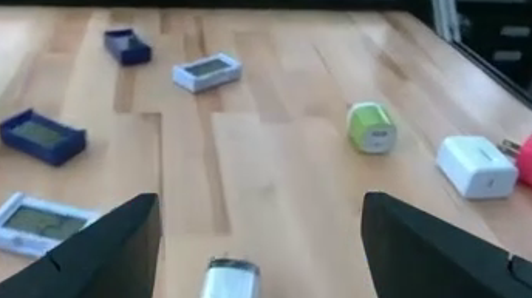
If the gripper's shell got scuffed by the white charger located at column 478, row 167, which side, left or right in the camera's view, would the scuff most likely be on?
right

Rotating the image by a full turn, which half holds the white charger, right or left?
right

